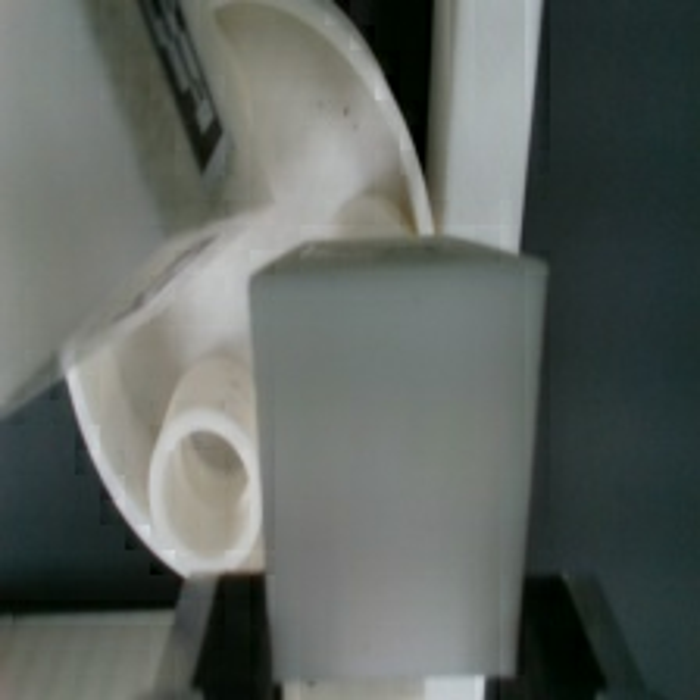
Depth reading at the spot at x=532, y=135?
approx. 15.6 cm

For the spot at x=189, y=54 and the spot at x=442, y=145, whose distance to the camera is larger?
the spot at x=442, y=145

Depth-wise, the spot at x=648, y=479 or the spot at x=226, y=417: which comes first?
the spot at x=226, y=417

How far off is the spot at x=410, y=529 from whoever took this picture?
approx. 7.5 cm

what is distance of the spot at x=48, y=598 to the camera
approx. 18.5 cm

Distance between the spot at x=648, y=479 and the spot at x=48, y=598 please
approx. 22.7 cm

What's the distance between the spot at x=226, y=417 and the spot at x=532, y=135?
approx. 10.5 cm

